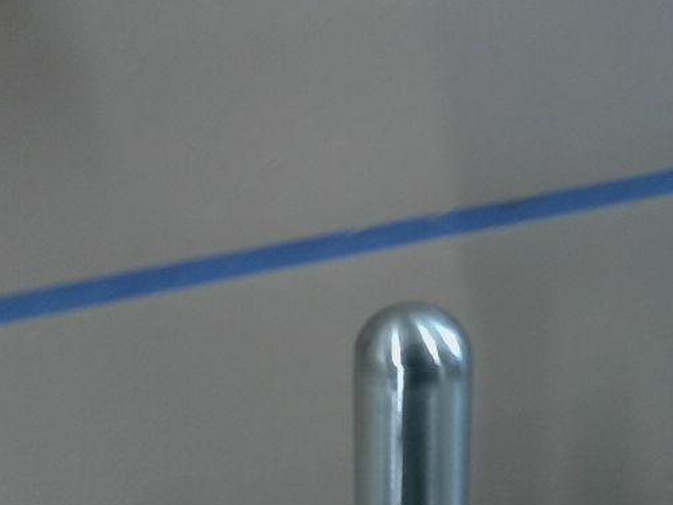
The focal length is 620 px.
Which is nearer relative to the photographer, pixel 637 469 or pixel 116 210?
pixel 116 210

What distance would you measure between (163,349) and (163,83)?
9.7 centimetres

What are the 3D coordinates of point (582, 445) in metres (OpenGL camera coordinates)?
(0.101, -0.079, -0.251)

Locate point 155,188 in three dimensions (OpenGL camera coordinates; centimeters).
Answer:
(-6.6, 2.3, -23.2)

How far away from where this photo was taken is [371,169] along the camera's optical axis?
0.787ft

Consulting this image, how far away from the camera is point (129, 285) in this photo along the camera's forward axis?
232 mm

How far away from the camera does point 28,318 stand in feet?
0.75

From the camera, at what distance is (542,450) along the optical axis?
0.818 feet

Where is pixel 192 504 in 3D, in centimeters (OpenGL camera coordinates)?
(-5.4, -9.6, -23.7)

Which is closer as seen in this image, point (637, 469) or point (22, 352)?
point (22, 352)

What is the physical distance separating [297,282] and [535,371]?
10.2cm

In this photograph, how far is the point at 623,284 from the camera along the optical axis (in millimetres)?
251

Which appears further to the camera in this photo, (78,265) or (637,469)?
(637,469)

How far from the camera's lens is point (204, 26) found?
0.760 feet

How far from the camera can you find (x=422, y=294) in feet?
0.80

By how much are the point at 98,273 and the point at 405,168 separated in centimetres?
12.0

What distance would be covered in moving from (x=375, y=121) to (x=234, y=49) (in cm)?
5.8

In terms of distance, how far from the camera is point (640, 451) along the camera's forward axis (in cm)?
25.4

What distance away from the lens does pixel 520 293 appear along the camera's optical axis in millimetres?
247

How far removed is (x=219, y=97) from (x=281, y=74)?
24 mm

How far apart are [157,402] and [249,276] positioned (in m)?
0.06
